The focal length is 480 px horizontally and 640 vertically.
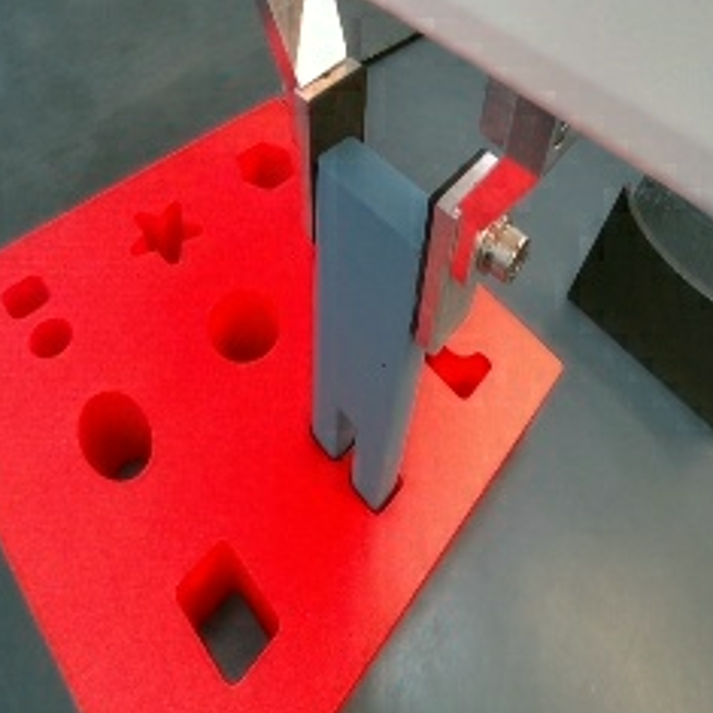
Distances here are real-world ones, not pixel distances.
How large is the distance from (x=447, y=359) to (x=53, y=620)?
0.612ft

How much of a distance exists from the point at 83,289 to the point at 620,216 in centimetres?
30.4

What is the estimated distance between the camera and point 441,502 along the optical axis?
20.1 cm

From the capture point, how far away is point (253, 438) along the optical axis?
0.670 feet

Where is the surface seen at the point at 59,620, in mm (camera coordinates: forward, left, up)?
(162, 103, -69)

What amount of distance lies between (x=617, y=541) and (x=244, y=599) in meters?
0.197

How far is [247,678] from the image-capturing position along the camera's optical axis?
162mm

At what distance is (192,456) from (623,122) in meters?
0.177

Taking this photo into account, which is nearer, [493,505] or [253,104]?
[493,505]

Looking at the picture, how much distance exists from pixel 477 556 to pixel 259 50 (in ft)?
1.069

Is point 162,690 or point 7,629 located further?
point 7,629

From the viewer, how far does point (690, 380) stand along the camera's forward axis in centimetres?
30.0

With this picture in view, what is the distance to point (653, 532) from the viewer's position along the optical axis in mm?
261

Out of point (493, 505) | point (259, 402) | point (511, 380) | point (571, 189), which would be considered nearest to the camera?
point (259, 402)

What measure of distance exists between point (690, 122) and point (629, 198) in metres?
0.260

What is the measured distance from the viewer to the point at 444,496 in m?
0.203

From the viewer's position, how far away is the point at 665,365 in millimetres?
308

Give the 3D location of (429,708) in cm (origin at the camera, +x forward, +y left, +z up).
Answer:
(20.7, -3.2, -11.6)

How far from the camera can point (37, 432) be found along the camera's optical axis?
19.3 cm

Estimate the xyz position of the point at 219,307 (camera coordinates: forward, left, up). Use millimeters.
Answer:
(238, 69, 18)

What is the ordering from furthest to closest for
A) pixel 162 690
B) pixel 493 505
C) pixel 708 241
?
pixel 708 241
pixel 493 505
pixel 162 690

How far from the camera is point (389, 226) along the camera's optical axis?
0.123 meters

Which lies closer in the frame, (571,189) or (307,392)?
(307,392)
